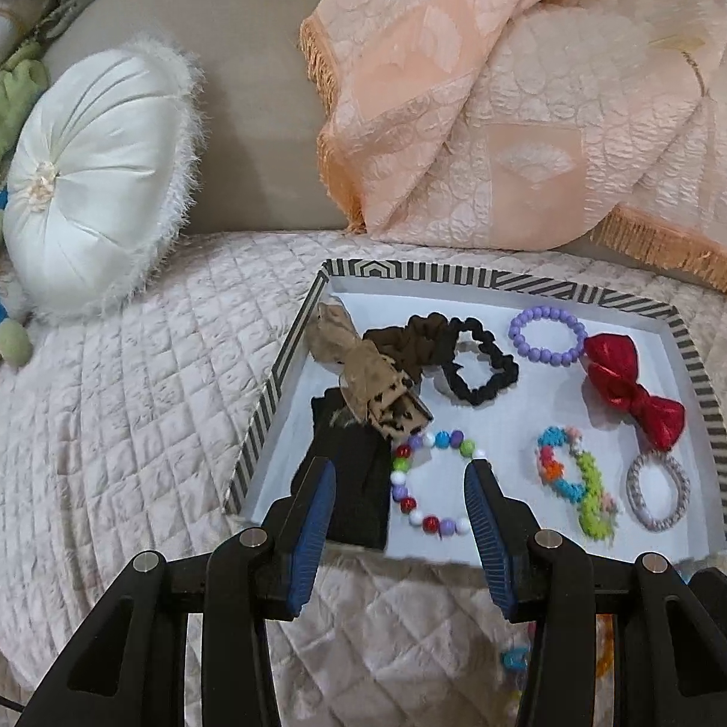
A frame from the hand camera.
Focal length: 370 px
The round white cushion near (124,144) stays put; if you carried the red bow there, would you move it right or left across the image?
left
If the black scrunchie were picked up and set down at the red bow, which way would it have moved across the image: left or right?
right
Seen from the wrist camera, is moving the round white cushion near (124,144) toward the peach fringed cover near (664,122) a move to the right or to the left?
right
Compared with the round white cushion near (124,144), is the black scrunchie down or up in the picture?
down
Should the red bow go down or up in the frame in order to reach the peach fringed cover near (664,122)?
up
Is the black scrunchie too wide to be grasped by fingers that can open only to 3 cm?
yep
